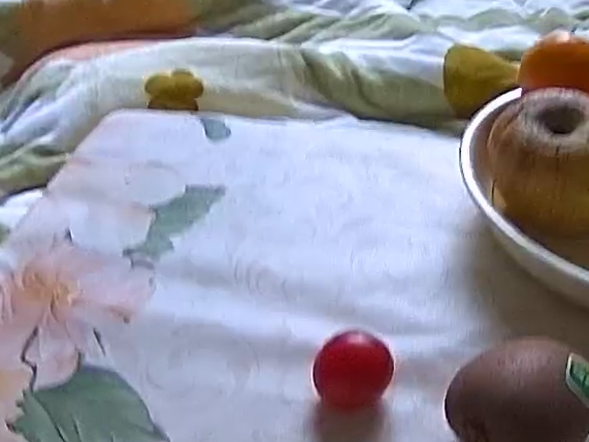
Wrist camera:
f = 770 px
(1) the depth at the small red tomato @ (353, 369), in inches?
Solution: approx. 11.5 inches
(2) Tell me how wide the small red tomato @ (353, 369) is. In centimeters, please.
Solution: approx. 2.9 centimeters
